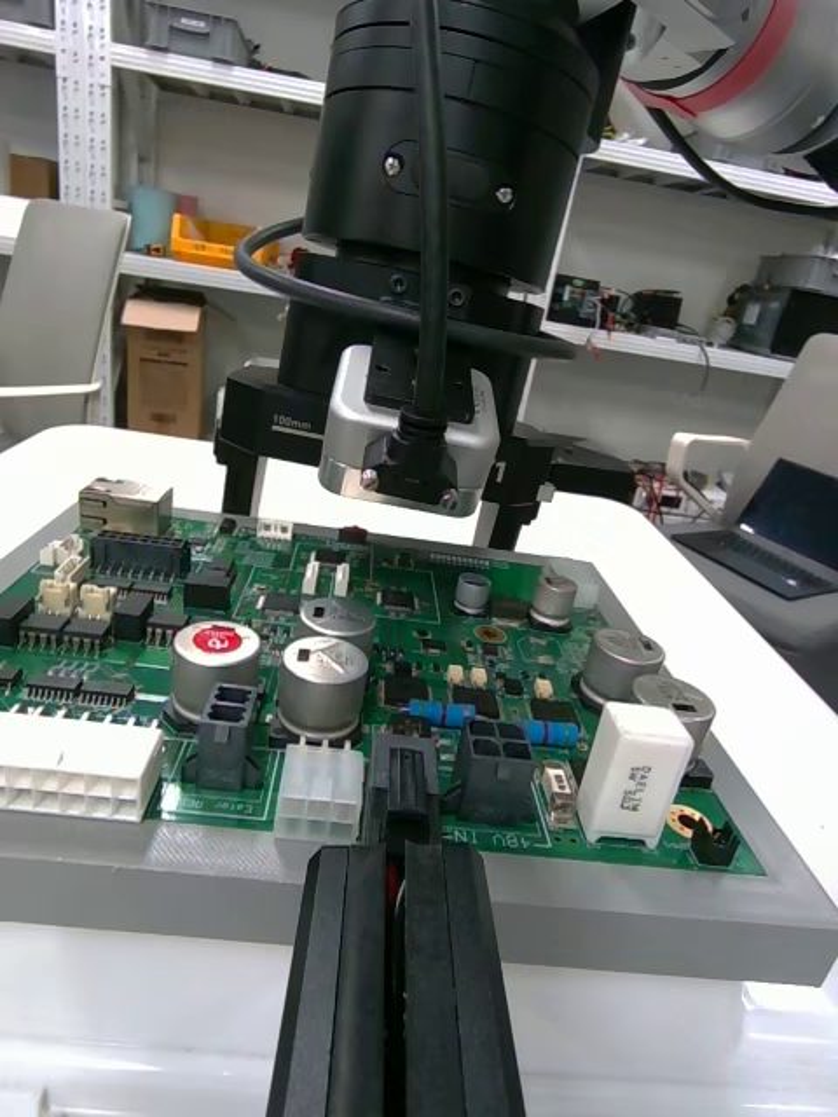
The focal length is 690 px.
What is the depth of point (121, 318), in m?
2.386
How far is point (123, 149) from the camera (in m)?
2.338
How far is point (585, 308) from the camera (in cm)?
250.4
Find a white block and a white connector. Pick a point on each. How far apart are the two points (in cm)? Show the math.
White block: pixel (638, 768), depth ≈ 12.4 cm
White connector: pixel (318, 798), depth ≈ 11.7 cm
Gap across the image ≈ 5.7 cm
Depth gap = 12.4 − 11.7 = 0.7 cm
Distance = √(gap across the image² + depth gap²) = √(5.7² + 0.7²) = 5.7 cm
